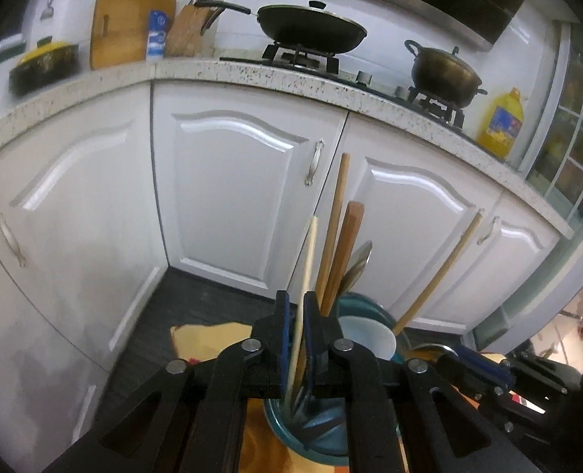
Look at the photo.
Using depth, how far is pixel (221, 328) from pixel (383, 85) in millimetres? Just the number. 1013
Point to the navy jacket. Not visible
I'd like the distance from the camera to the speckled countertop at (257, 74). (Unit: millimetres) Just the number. 373
